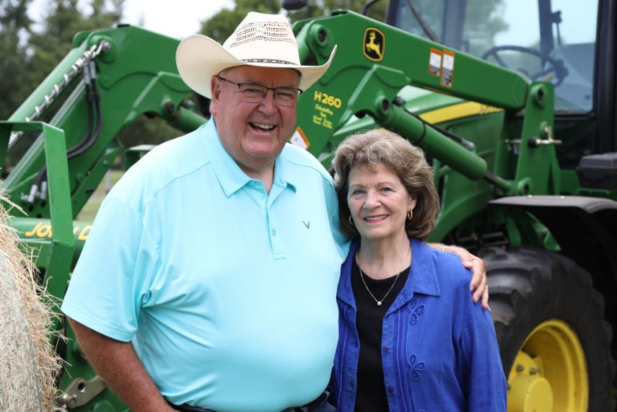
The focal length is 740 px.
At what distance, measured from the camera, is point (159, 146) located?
237 centimetres

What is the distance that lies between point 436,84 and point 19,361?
2.78 m

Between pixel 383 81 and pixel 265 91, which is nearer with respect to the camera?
pixel 265 91

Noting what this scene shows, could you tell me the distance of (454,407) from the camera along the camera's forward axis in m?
2.53

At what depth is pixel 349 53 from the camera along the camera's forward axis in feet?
12.4

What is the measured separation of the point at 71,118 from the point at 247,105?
6.89 ft

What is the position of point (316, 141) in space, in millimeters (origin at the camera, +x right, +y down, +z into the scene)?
(39, -316, 3639)

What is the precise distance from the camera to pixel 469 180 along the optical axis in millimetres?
4680

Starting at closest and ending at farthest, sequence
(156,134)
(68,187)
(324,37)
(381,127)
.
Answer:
(68,187) < (324,37) < (381,127) < (156,134)

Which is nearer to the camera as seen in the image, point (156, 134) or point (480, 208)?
point (480, 208)

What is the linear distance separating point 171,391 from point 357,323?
0.70m

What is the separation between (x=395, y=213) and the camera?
2.61 meters

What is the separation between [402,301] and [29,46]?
35.8m

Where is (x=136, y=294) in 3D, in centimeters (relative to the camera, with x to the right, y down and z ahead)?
(-50, 26, 213)

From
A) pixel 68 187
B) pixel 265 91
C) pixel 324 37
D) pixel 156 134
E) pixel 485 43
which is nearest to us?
pixel 265 91

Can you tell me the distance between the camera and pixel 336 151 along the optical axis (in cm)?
279

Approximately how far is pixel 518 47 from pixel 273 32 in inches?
123

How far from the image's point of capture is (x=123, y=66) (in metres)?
4.27

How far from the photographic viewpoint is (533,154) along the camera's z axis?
4672 mm

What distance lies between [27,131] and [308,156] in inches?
53.2

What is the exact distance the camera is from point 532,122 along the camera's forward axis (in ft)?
15.2

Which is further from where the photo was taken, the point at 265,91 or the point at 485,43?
the point at 485,43

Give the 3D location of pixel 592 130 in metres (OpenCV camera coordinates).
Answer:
(1.88, -0.50, 4.90)
